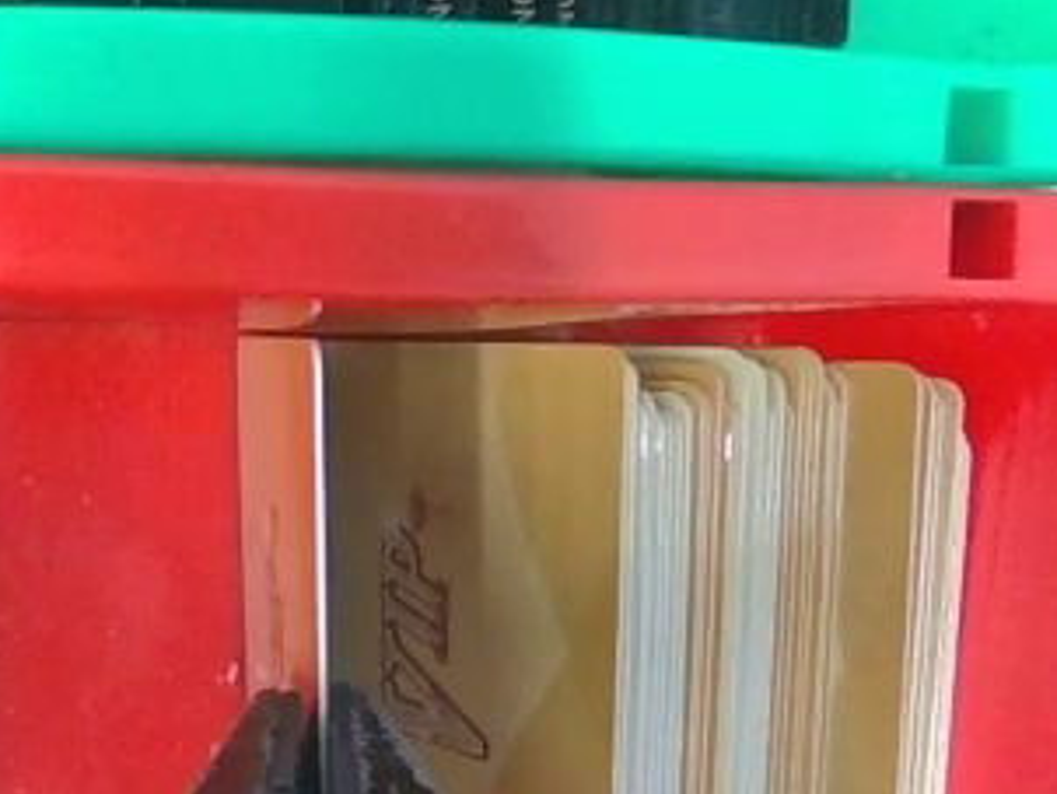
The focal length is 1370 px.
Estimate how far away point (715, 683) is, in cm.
16.2
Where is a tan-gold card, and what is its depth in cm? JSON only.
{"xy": [481, 456], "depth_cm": 16.2}
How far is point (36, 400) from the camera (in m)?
0.176
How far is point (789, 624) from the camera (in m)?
0.162
